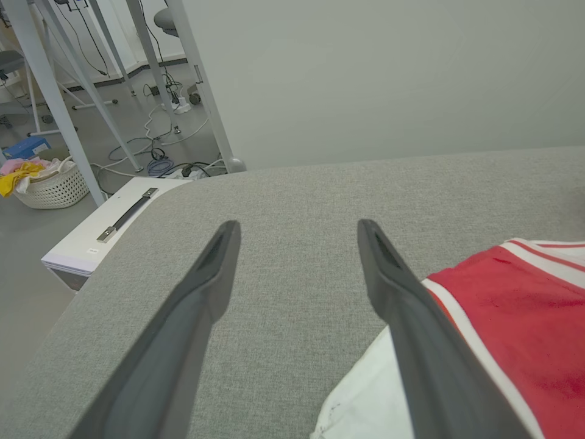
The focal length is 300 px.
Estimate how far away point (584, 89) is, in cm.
48.7
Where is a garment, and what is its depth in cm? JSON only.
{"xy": [31, 168], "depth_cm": 113.9}
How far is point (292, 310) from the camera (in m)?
0.236
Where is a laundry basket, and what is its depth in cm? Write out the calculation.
Pixel: (55, 192)
Edge pixels: (46, 179), (57, 208)
Apparent size = √((57 - 46)² + (208 - 179)²) = 31 px
True size ≈ 11.8 cm
Distance from the camera = focal length × true size / apparent size = 300 × 11.8 / 31 = 114.2 cm
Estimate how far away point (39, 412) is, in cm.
21.9
